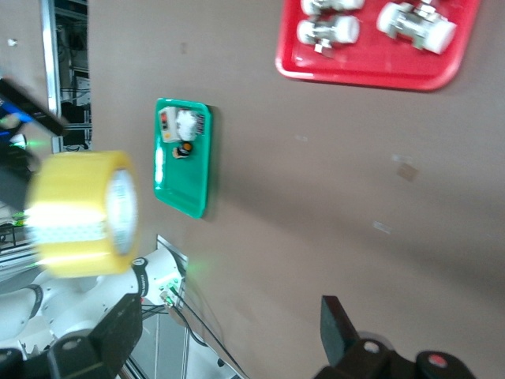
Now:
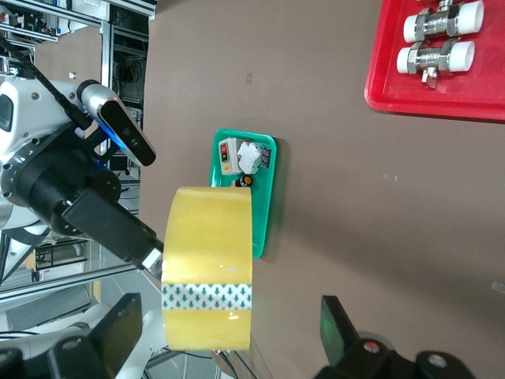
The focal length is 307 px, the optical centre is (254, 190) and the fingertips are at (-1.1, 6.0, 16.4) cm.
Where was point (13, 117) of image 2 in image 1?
out of view
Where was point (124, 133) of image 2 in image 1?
[26, 107]
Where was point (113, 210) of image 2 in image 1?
[8, 174]
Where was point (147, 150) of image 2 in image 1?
[53, 122]
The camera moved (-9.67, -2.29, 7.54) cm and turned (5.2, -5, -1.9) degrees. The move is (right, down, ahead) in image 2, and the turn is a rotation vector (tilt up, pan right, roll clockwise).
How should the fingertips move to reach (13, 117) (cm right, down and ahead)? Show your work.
Match in image 1: out of view, so can't triangulate
Estimated depth ≈ 24.7 cm
Right of the camera ≈ -19.7 cm
Down from the camera ≈ -6.0 cm
From the fingertips = (right, down, depth) − fingertips = (-19.7, -6.0, 24.7) − (-1.1, 6.0, 16.4) = (-18.6, -12.0, 8.3) cm
Would closing now pinch that exact spot? no
